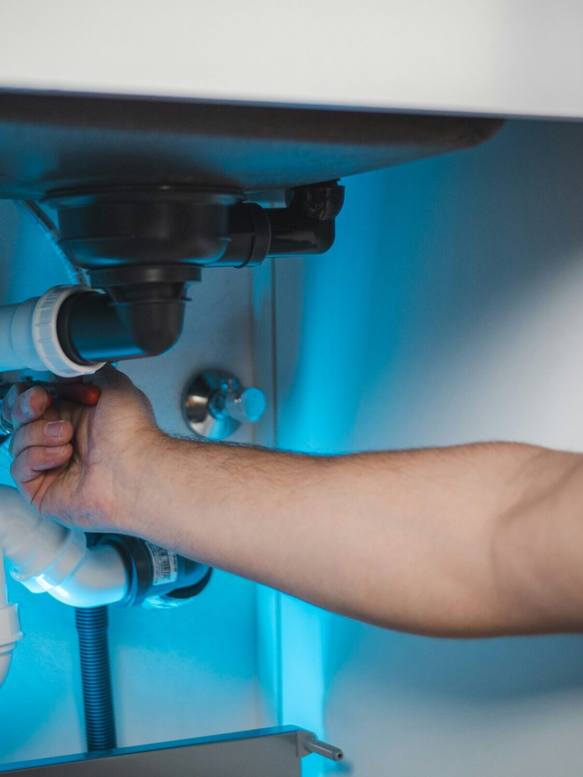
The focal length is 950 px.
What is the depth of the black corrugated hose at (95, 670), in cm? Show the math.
Endpoints: (90, 608), (99, 752)
Physical size ≈ 15.5 cm
Size in the image = √((99 − 90)² + (752 − 608)²) = 144 px
Depth = focal length × physical size / size in the image = 950 × 15.5 / 144 = 102.3 cm
